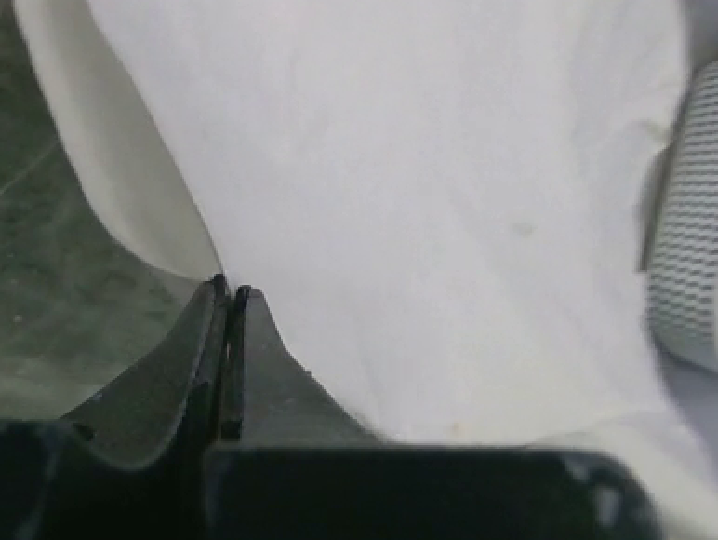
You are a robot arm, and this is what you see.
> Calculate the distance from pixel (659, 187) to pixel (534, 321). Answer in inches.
about 12.5in
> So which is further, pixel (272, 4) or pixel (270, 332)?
pixel (272, 4)
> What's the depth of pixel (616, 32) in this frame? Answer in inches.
about 25.0in
